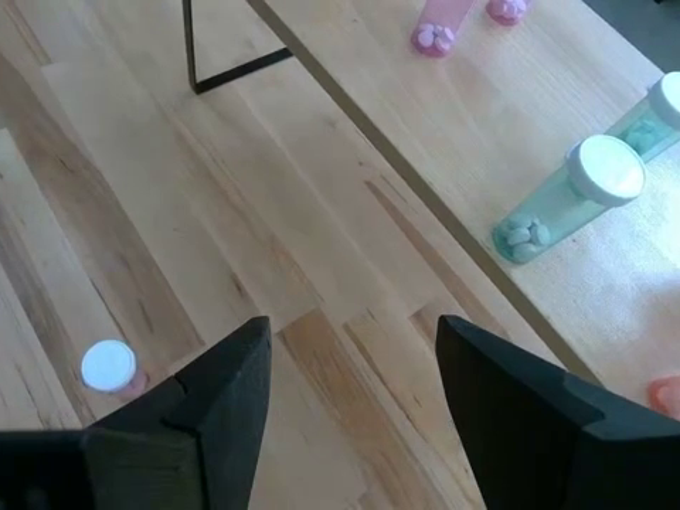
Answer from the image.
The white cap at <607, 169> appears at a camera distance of 155 mm.
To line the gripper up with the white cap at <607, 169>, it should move 87 mm to the right and 29 mm up.
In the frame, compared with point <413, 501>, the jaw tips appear higher.
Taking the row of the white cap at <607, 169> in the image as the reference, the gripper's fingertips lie below it.
